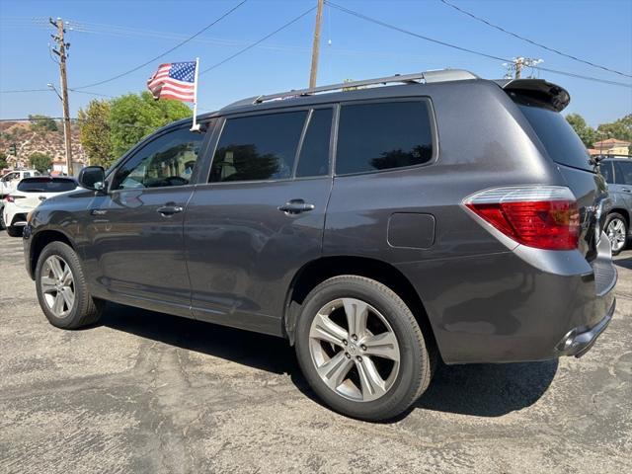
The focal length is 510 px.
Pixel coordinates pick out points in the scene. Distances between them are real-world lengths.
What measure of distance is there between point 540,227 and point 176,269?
2.47m

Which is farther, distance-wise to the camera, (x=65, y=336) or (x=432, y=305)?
(x=65, y=336)

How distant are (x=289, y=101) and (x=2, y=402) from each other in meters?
2.74

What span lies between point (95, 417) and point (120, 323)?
2080 mm

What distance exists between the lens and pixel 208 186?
361 centimetres

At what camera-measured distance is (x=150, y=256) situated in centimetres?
386

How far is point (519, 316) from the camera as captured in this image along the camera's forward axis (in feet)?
8.02

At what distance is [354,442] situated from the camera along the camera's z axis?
108 inches

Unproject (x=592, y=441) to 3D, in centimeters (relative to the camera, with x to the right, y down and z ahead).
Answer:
(149, 111, 274)

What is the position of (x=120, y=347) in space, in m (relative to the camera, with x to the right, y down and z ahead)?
(-1.67, 0.94, 4.32)

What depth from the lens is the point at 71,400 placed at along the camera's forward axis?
3309 millimetres

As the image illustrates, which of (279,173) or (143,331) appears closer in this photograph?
(279,173)

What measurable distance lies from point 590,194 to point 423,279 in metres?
1.12

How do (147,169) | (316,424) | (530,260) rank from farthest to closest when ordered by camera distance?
(147,169), (316,424), (530,260)

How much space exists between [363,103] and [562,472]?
2.24 metres

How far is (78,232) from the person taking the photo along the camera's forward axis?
4434 millimetres

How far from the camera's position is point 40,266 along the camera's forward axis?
16.0 ft

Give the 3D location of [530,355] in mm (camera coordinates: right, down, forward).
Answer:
(1066, 591, 2510)

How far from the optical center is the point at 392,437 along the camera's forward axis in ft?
9.15

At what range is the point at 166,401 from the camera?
327 centimetres

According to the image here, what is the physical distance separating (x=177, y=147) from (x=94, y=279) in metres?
1.42

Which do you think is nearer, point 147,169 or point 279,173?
point 279,173

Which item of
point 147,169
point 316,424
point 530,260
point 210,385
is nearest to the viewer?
point 530,260
